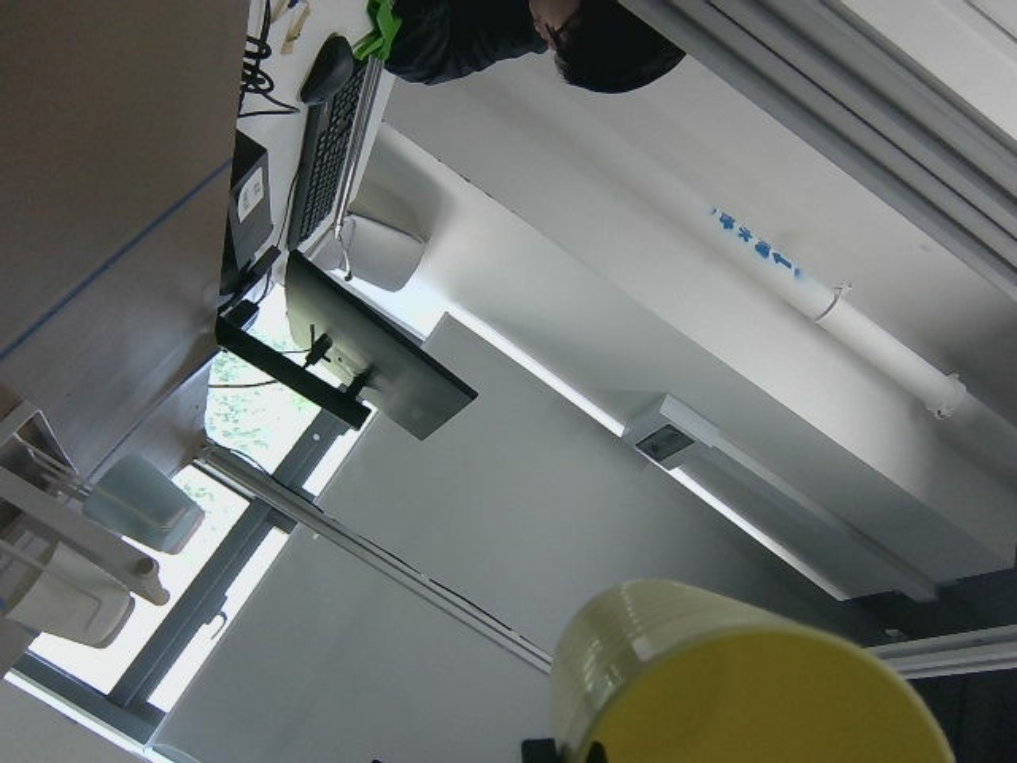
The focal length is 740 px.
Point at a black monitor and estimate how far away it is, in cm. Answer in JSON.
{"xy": [378, 364], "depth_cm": 112.3}
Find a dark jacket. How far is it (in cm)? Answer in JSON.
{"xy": [450, 38], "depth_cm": 127.8}
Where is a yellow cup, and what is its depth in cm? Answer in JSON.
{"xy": [655, 687], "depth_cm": 23.1}
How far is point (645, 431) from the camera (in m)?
2.782
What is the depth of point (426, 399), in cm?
113.6
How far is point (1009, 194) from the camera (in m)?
0.407
